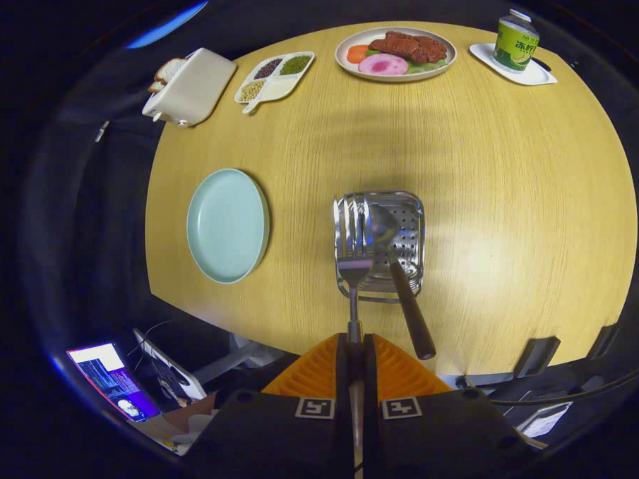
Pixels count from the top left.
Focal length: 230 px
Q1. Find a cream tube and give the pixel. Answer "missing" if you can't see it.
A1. missing

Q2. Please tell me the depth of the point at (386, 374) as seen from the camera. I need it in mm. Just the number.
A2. 84

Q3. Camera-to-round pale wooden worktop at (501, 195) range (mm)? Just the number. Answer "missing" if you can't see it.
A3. 211

